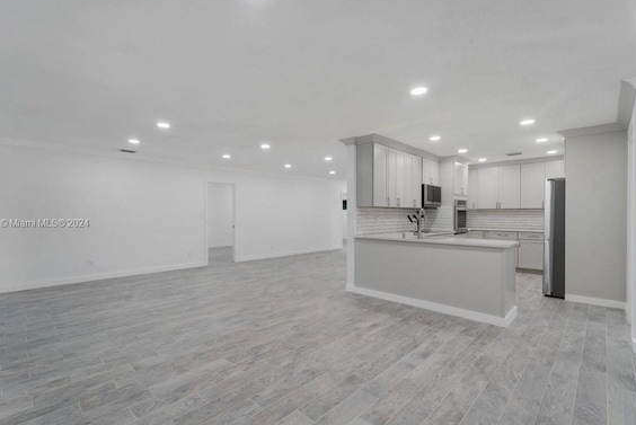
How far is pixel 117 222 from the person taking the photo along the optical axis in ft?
21.1

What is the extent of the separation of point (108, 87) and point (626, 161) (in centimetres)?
647

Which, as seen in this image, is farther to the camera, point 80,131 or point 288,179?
point 288,179

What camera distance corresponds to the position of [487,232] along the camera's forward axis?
24.3ft

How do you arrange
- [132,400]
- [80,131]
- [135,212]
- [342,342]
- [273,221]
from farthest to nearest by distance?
[273,221]
[135,212]
[80,131]
[342,342]
[132,400]

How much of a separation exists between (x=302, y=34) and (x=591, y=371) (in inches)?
141

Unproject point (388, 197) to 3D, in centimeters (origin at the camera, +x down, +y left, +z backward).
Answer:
(-24, -120, -538)

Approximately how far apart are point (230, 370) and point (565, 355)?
3111mm

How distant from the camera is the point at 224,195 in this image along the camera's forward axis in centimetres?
1230

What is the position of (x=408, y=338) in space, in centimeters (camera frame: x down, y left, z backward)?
(136, -96, -329)

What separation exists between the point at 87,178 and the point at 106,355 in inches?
182

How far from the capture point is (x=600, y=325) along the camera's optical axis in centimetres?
379

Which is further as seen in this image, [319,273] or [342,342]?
[319,273]

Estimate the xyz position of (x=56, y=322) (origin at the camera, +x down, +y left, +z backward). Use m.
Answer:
(1.38, 3.26, -3.66)

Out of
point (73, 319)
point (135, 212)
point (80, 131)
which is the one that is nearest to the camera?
point (73, 319)

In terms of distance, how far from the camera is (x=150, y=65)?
8.72 ft

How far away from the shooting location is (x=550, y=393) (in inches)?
90.6

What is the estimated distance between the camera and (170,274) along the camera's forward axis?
6737 mm

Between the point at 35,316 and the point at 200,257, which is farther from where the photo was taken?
the point at 200,257

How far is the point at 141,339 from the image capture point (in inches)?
126

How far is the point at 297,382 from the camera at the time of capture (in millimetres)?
2402

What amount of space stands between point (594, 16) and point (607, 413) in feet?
8.52

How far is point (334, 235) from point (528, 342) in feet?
28.6
